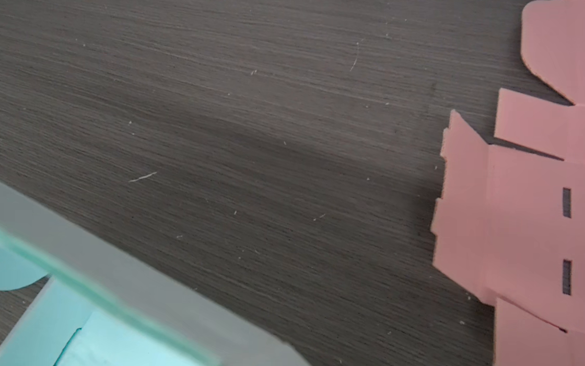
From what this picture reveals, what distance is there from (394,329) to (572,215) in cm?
12.3

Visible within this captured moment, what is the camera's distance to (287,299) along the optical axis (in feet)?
0.691

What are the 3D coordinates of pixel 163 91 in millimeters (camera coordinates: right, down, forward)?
(-115, -73, 310)

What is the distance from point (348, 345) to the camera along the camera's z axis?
0.195 metres

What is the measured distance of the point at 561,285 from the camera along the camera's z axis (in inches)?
7.88

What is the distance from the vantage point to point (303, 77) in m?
0.300

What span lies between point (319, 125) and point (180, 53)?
152 millimetres

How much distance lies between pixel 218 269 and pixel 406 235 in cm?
12.2

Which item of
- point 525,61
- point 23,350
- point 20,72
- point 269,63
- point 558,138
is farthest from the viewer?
point 20,72

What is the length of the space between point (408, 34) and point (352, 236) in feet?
0.568

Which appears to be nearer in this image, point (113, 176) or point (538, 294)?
point (538, 294)

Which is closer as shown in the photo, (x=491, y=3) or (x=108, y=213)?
(x=108, y=213)

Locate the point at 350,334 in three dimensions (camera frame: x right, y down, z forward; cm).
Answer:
(3.3, 8.3, 19.8)

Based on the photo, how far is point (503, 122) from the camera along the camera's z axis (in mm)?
245

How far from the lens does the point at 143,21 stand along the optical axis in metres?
0.361

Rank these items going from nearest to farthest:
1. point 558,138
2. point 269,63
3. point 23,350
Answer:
point 23,350
point 558,138
point 269,63

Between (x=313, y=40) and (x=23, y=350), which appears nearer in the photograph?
(x=23, y=350)

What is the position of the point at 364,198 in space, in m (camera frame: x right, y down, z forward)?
(0.047, 0.012, 0.240)

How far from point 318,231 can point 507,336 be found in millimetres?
113

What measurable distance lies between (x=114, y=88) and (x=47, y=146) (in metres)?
0.076

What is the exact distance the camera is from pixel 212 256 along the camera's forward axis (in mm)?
229

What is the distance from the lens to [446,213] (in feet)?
0.627

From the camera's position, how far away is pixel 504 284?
198 mm
